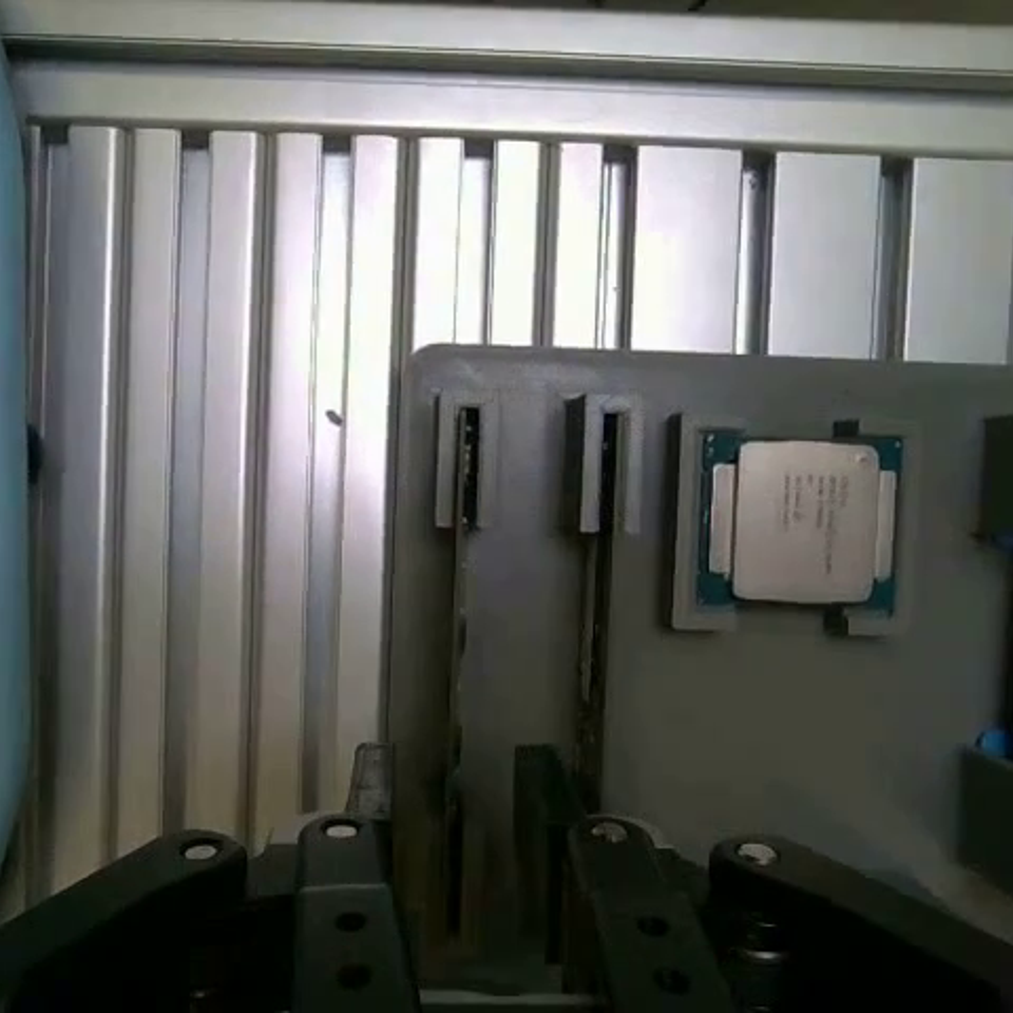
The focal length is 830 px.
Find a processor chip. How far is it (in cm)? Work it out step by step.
Pixel: (807, 497)
Edges: (802, 603), (810, 443)
Span in pixels = sqrt((810 - 802)^2 + (603 - 443)^2) = 160 px
Physical span: about 4.2 cm
Distance from the camera = focal length * physical span / span in pixels = 830 * 4.2 / 160 = 21.8 cm
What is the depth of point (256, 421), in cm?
23.9
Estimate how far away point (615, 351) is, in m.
0.228
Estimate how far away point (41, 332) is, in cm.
23.7
